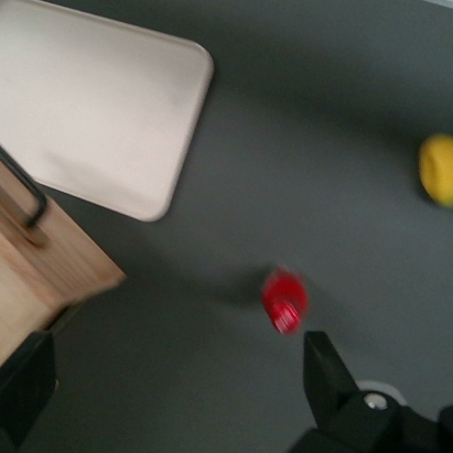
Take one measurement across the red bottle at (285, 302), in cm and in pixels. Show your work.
Real span: about 5.7 cm
Edges: (262, 291), (305, 311)
Apparent span = sqrt((305 - 262)^2 + (311 - 291)^2) = 47 px
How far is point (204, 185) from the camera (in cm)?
63.7
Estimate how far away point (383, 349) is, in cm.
59.7
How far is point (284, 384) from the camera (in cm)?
61.5
